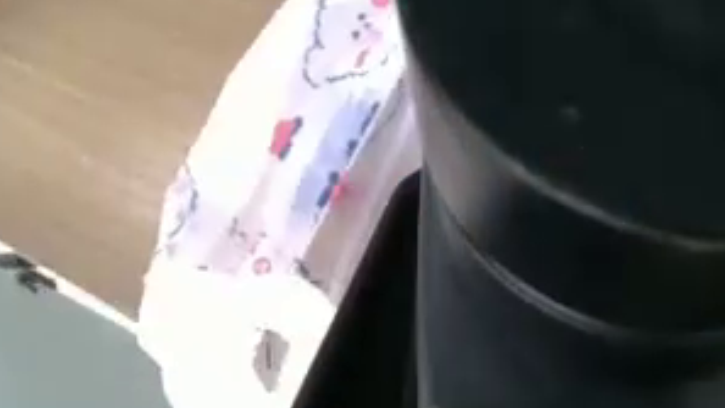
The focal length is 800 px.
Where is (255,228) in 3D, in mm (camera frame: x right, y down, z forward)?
(-62, 15, 492)

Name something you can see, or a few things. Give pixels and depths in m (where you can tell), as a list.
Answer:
- open white shopping bag (274, 213): 0.500 m
- black cap (716, 113)

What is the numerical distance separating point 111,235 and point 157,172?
0.055 metres

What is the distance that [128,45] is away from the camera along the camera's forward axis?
2.245ft

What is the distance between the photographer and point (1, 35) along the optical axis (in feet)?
2.433

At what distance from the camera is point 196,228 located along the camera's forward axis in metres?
0.477

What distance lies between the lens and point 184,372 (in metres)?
0.413

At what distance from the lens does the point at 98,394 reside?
4.378ft

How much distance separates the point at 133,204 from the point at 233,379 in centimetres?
23.6

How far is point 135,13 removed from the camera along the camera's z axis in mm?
698

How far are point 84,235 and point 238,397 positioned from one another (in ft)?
0.820

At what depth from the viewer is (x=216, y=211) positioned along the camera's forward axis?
0.483 m

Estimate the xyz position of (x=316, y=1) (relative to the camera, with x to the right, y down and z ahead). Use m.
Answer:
(-0.024, -0.114, 0.461)

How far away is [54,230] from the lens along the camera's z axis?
2.034 ft
